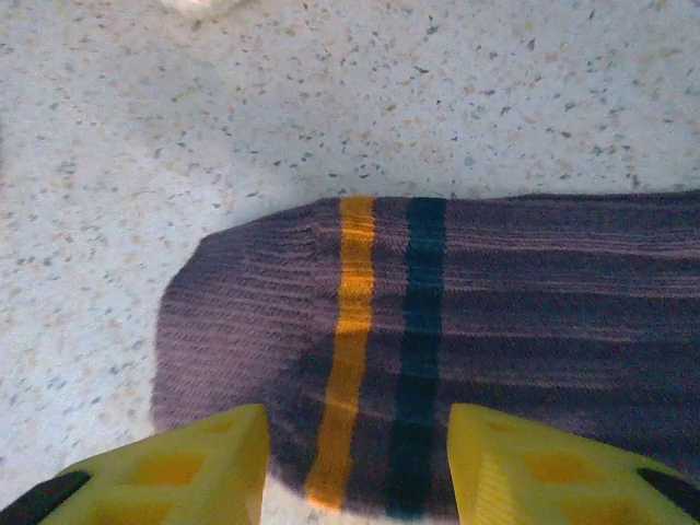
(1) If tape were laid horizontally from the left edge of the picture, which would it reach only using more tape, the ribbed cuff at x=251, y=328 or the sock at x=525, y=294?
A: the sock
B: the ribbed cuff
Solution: A
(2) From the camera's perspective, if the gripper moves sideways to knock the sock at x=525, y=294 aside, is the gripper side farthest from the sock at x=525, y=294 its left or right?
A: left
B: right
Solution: A
